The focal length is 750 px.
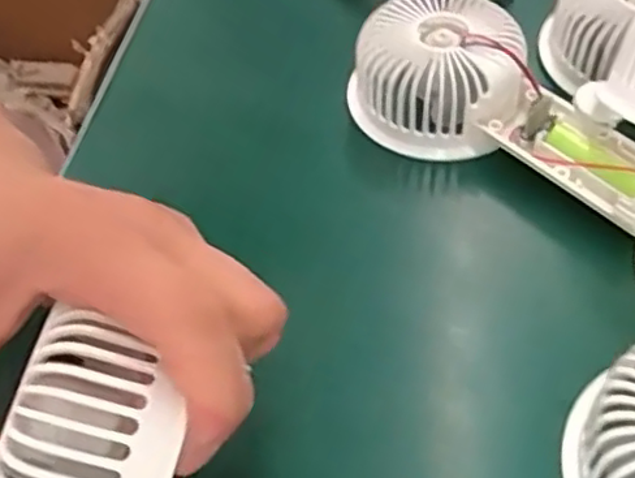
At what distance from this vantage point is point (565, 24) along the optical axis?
368 millimetres

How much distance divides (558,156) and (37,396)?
222 millimetres

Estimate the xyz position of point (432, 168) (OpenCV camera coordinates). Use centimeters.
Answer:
(5.5, -3.3, 34.7)

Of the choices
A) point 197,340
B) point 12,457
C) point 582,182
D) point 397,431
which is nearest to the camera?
point 197,340

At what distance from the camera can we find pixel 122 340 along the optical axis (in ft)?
0.725

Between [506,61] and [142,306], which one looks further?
[506,61]

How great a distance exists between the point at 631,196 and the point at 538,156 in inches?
1.73

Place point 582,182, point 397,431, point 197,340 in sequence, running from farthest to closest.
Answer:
point 397,431 → point 582,182 → point 197,340

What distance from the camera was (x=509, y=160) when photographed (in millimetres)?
331

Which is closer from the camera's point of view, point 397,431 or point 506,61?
point 506,61

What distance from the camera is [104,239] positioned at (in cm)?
20.3

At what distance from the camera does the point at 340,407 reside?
1.731 feet

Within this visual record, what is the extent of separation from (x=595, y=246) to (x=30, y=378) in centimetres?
22.4

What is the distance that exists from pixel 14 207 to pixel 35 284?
25 mm

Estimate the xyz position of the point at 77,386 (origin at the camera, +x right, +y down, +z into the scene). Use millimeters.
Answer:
(-65, 40, 217)

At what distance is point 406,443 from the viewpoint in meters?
0.509

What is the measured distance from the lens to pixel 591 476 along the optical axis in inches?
9.32

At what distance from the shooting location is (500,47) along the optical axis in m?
0.333

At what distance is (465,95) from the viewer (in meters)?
0.329

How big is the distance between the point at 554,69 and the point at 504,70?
0.181 ft

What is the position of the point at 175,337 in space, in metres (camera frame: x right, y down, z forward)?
(-0.034, 0.024, 0.189)

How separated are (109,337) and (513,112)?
0.214 m
